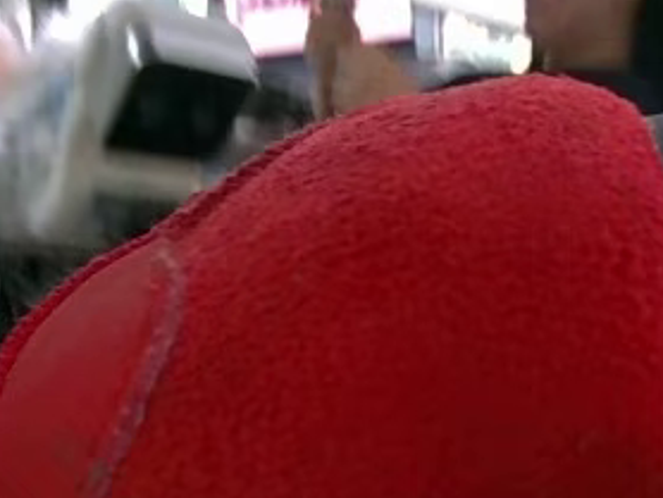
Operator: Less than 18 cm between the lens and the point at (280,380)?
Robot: Yes
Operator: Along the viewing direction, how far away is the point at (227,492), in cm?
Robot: 7.4 cm
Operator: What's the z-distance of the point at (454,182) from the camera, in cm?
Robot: 7.5 cm
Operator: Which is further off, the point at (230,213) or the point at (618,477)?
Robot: The point at (230,213)
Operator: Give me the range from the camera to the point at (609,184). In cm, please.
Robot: 7.3 cm
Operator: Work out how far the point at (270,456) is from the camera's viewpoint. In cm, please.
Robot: 7.4 cm
